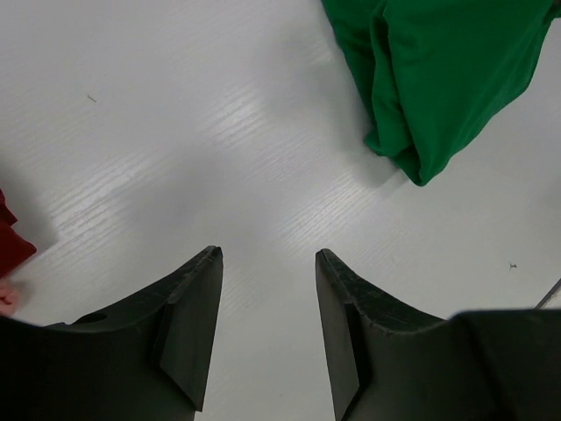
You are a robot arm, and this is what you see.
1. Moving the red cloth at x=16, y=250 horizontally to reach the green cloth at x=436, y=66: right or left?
Right.
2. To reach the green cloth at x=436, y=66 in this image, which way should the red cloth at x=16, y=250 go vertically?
Up.
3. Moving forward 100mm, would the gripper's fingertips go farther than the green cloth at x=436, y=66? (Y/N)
N.
